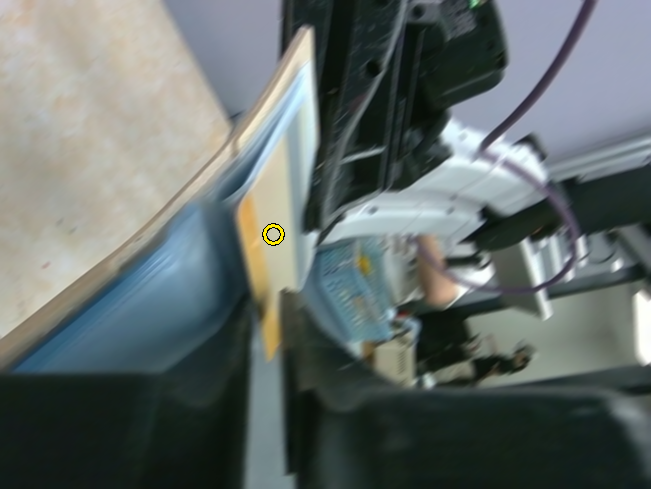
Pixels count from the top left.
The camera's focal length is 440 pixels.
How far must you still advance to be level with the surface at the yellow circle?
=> Counting only the direction the gripper points, the surface at the yellow circle is ahead of the jaw tips by 1.5 centimetres.
